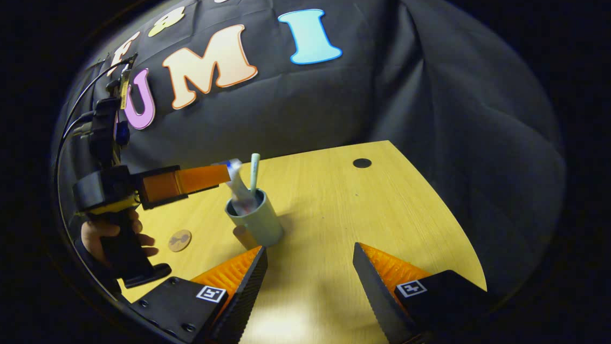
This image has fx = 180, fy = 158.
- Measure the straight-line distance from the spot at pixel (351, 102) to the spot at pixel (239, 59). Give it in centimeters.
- 43.3 centimeters
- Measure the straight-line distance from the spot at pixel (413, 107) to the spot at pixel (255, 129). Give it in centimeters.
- 61.6 centimeters
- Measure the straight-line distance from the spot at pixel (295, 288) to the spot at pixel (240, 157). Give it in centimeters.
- 58.1 centimeters
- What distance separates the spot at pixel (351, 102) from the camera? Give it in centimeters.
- 54.6 centimeters
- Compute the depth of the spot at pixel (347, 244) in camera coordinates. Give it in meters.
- 0.270 meters
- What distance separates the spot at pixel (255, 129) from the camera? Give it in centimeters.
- 59.2 centimeters
